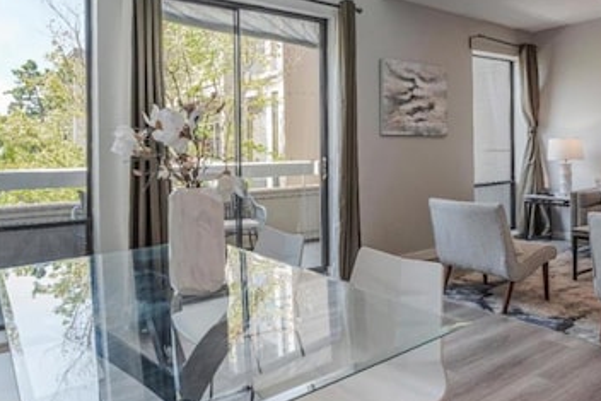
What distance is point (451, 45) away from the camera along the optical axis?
5.42 m

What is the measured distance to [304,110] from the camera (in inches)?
180

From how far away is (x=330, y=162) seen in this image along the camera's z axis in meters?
4.64

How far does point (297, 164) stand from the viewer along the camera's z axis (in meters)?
4.54

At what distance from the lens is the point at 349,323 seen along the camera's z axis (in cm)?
172

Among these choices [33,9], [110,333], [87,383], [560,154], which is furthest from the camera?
[560,154]

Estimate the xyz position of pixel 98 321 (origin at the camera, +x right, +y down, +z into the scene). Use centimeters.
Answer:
(-69, 41, 171)

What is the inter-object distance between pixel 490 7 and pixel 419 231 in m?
2.52

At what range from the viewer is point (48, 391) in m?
1.29

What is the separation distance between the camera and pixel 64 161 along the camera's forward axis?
128 inches

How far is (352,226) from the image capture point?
454cm

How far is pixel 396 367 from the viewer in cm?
185

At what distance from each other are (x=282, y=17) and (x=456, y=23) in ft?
7.54

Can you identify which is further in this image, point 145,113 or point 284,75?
point 284,75

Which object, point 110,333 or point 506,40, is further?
point 506,40

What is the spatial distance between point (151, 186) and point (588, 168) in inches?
207

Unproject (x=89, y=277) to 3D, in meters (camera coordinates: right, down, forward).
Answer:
(-0.95, 0.34, 2.24)

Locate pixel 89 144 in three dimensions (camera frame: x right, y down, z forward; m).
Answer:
(-1.44, -0.39, 3.30)

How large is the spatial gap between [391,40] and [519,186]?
2.95m

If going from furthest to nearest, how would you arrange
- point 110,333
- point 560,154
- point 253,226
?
point 560,154 → point 253,226 → point 110,333

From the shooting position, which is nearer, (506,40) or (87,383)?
(87,383)

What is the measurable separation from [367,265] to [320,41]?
309cm

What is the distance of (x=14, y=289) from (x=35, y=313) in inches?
14.5
